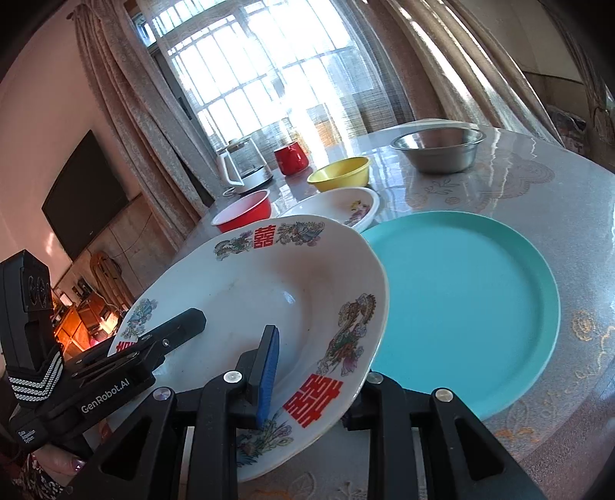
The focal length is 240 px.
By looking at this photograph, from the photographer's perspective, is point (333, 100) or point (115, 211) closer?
point (333, 100)

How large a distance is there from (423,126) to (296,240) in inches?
30.52

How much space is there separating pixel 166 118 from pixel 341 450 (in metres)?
1.28

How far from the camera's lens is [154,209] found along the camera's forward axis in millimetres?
1116

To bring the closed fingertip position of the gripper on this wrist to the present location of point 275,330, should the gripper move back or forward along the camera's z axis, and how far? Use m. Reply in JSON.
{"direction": "back", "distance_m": 0.019}

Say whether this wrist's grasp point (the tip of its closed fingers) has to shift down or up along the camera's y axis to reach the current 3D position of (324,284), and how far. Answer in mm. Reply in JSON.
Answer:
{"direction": "up", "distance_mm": 27}

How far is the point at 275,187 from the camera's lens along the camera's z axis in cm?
62.5

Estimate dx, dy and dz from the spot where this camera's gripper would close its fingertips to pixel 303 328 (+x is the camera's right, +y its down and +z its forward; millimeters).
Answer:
(0, -2, 6)

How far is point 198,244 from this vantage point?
516 mm

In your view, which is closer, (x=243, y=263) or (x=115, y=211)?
(x=243, y=263)

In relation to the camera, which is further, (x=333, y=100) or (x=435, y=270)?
(x=333, y=100)

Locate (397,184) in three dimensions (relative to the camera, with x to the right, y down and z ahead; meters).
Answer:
(0.150, -0.131, 0.335)

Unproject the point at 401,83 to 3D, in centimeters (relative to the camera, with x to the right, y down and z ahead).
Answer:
(46.4, -86.3, 77.7)

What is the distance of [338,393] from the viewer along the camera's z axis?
0.07 m

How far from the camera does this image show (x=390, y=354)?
13.8 cm

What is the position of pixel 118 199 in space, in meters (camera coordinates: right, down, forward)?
(-1.192, -0.448, 1.148)

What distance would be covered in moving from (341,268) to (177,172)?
1.12m

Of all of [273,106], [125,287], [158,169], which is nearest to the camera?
[158,169]

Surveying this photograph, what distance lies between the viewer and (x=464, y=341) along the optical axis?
11.8 cm

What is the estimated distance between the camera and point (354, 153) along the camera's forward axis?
601mm

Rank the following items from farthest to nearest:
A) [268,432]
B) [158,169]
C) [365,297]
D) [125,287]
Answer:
[125,287] > [158,169] > [365,297] > [268,432]

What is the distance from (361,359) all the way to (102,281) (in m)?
2.11

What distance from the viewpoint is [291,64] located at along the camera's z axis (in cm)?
89.3

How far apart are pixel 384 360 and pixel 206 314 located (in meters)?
0.14

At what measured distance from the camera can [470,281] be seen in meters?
0.15

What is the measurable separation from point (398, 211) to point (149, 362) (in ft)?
0.96

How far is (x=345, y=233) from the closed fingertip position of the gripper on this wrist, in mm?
65
